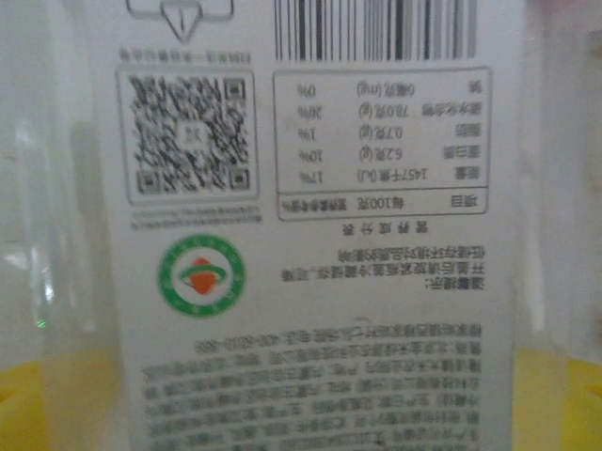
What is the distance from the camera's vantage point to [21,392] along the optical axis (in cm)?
6.8

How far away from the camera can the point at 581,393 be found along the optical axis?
0.066 m

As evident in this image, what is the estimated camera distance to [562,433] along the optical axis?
0.068 metres

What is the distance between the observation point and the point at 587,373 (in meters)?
0.073
